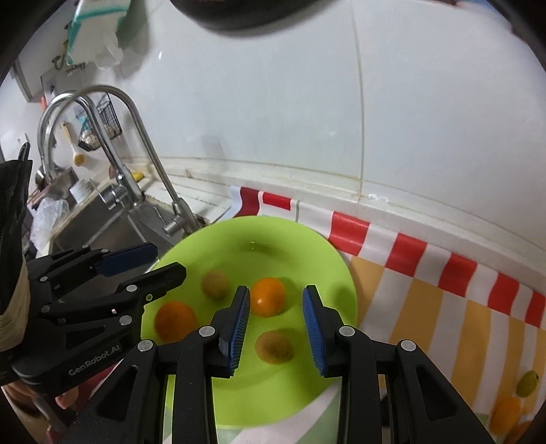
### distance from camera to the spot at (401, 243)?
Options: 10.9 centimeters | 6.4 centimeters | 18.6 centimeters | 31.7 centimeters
18.6 centimeters

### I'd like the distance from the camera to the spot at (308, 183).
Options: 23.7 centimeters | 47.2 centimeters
23.7 centimeters

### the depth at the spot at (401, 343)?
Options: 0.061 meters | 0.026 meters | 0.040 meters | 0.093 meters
0.061 meters

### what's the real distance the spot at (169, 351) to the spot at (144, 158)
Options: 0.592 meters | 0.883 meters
0.592 meters

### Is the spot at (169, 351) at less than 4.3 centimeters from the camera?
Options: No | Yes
No

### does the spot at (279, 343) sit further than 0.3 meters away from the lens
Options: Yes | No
No

